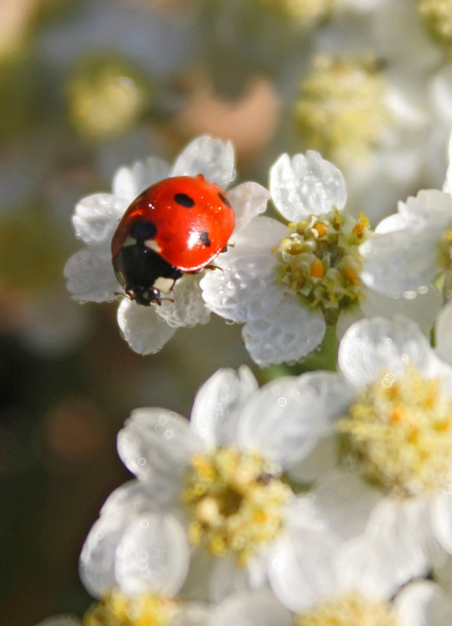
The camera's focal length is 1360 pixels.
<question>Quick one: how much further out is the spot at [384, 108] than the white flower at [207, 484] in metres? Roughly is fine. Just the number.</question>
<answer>0.03</answer>
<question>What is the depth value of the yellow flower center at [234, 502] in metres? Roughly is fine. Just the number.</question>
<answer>0.06</answer>
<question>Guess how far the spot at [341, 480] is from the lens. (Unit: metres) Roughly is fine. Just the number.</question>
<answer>0.06</answer>
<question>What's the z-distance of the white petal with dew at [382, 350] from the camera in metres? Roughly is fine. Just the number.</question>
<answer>0.06</answer>
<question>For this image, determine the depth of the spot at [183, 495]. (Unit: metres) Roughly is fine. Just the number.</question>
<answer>0.06</answer>
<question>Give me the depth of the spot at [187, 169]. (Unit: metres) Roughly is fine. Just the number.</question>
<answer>0.07</answer>
